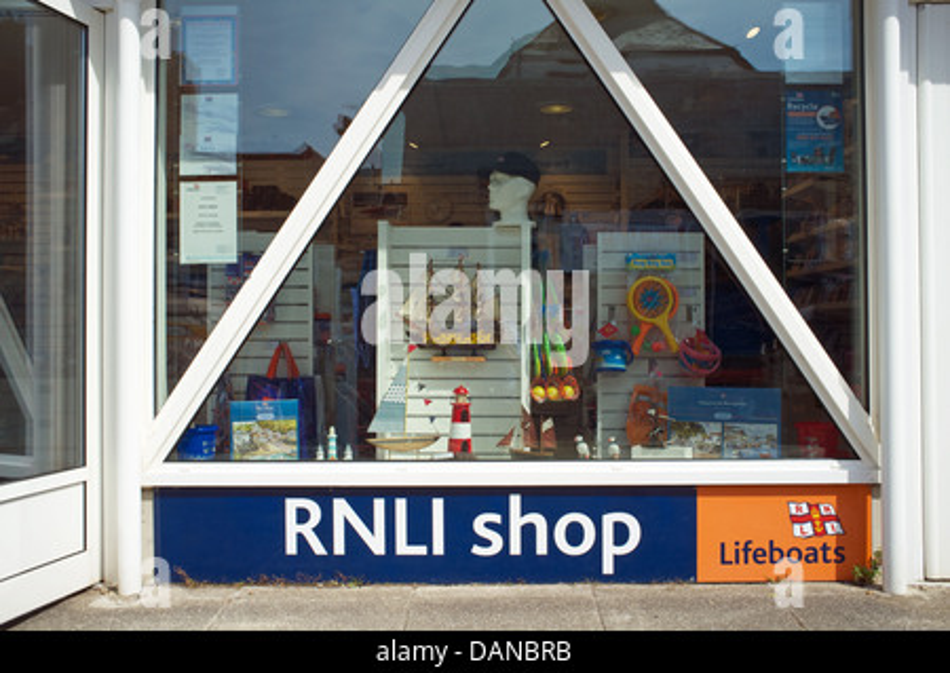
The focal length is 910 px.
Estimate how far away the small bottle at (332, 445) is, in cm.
519.9
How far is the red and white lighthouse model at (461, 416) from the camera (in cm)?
528.1
